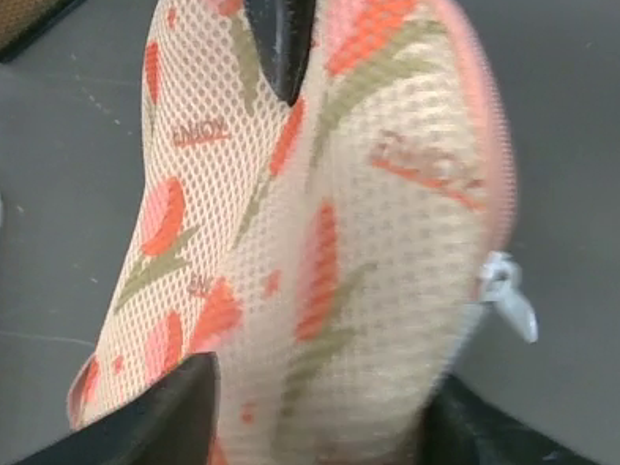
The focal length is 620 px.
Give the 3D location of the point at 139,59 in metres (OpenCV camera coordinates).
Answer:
(-0.097, -0.098, 0.359)

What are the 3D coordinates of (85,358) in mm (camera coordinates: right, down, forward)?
(-118, 66, 317)

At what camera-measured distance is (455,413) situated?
0.099 metres

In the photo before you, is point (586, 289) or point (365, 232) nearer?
point (365, 232)

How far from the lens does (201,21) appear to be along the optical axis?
0.184 m

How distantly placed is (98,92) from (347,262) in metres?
0.294

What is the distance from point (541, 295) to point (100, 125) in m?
0.256

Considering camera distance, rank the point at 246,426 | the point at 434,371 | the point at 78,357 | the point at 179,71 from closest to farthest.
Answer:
the point at 434,371, the point at 246,426, the point at 179,71, the point at 78,357

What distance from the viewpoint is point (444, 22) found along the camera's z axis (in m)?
0.113

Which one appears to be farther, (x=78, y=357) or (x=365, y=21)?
(x=78, y=357)

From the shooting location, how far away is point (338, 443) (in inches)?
4.79

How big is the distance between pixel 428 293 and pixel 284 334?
3.6 centimetres

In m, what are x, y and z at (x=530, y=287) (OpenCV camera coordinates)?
(0.087, 0.022, 0.242)

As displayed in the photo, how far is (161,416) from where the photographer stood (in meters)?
0.098

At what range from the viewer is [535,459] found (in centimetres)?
8.0

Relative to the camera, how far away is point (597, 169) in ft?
0.803

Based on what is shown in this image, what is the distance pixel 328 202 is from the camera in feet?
0.389

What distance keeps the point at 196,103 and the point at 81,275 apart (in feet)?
0.599

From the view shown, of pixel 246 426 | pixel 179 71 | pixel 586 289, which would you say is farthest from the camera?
pixel 586 289

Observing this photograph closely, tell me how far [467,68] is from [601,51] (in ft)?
0.587

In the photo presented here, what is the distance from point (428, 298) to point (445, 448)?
2.6 centimetres

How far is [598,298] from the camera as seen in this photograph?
0.757 feet

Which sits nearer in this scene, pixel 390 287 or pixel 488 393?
pixel 390 287
